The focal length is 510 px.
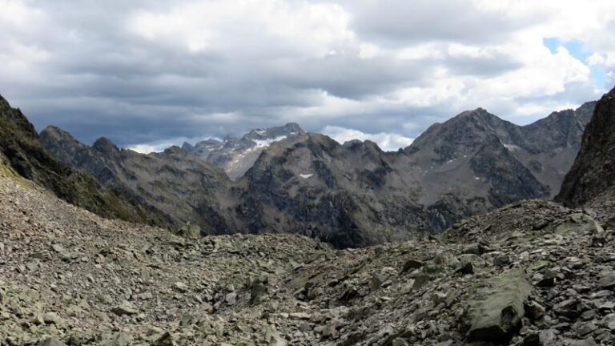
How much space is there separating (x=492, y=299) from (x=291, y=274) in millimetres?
29060

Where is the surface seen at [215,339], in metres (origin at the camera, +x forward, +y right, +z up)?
(20.48, -3.66, -6.63)

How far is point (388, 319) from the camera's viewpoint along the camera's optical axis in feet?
68.6

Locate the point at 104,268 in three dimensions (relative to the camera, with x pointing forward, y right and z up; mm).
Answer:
(36844, -14561, -6864)

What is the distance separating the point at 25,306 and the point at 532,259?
23147 mm

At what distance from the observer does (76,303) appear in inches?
1199

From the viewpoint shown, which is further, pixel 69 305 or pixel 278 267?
pixel 278 267

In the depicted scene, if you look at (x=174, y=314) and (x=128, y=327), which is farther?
(x=174, y=314)

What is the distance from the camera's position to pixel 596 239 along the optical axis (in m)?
19.6

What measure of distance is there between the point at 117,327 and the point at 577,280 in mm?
20987

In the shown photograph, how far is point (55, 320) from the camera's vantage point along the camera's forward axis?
24.2 metres

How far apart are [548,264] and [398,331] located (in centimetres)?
585

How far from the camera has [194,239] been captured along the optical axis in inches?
2085

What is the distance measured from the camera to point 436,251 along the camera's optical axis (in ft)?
103

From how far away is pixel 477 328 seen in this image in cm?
1506

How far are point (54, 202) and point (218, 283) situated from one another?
2264 cm

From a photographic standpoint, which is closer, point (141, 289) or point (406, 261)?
point (406, 261)

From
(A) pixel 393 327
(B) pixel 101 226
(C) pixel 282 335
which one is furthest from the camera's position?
(B) pixel 101 226

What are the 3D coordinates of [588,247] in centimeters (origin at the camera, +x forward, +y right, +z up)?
(1903, 1040, -277)

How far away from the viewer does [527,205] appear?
3897 cm

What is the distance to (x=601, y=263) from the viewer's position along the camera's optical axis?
54.7 ft

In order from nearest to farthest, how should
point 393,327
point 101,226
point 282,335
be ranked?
point 393,327
point 282,335
point 101,226

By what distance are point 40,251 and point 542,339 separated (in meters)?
34.0
